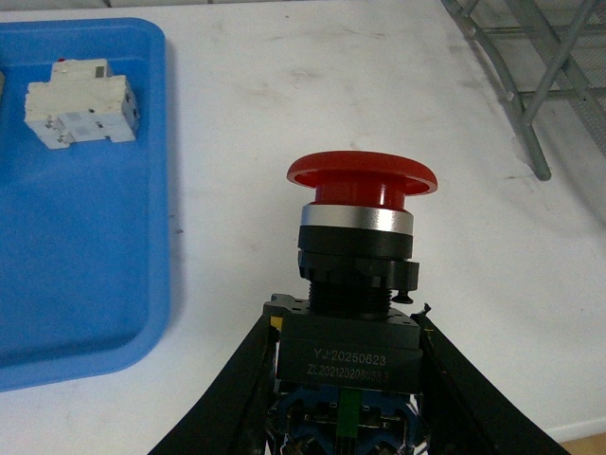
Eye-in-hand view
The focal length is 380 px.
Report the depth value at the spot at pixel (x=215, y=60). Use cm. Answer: The depth is 39 centimeters.
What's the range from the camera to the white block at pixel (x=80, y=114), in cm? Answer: About 31 centimeters.
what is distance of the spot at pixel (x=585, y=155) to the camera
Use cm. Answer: Around 37 centimeters.
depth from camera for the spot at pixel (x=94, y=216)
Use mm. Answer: About 301 millimeters.
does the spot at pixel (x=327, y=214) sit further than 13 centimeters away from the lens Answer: No
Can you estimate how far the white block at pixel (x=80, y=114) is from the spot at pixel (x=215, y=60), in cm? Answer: Looks like 15 centimeters.
